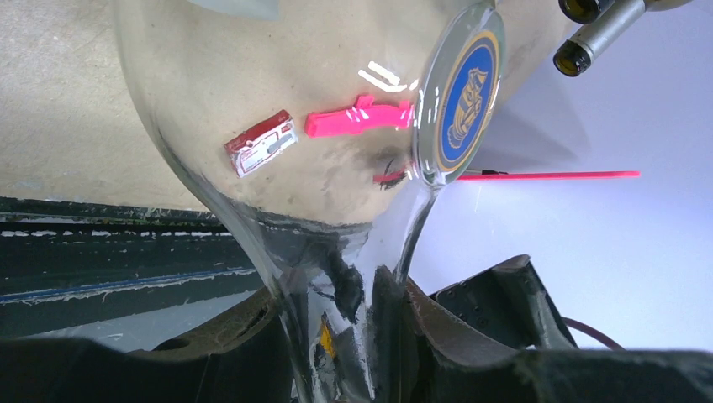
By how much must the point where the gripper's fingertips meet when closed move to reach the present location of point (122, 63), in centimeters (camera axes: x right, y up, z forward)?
(-12.6, 10.4, 5.2)

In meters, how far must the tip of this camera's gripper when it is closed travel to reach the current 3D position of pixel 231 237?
0.28

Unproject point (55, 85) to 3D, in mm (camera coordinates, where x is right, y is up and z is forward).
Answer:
(-159, 62, 186)

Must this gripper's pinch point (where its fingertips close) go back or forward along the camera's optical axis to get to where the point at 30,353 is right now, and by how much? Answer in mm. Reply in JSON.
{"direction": "back", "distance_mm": 116}

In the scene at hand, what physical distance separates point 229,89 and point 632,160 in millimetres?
790

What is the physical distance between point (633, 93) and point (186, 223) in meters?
0.84

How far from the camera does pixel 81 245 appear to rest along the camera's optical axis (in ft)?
0.88

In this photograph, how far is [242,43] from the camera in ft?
0.73

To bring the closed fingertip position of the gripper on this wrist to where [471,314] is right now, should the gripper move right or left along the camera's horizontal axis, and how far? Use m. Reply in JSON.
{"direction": "right", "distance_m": 0.076}

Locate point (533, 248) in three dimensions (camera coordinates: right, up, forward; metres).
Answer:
(0.369, -0.094, 0.773)

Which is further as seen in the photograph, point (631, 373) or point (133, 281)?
point (133, 281)

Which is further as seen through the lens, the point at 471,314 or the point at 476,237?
the point at 476,237

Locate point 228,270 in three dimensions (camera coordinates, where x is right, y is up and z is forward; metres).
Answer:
(-0.163, -0.080, 0.439)

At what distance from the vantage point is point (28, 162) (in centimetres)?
20.4

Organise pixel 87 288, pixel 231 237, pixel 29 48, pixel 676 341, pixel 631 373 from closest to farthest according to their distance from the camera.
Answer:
1. pixel 631 373
2. pixel 29 48
3. pixel 87 288
4. pixel 231 237
5. pixel 676 341

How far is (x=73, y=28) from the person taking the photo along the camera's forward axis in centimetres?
17.5

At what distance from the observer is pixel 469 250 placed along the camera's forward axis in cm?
82.4

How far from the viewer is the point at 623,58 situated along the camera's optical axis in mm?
729

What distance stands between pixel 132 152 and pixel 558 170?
0.77 meters

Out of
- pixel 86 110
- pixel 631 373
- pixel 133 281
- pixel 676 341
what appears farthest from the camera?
pixel 676 341

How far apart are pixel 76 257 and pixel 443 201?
71.4 centimetres

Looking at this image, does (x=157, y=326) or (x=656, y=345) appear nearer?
(x=157, y=326)

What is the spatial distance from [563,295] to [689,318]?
20.6 centimetres

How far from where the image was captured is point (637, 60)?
719 millimetres

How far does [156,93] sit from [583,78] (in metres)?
0.83

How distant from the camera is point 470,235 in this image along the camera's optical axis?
0.82 meters

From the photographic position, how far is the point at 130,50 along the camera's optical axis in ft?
0.65
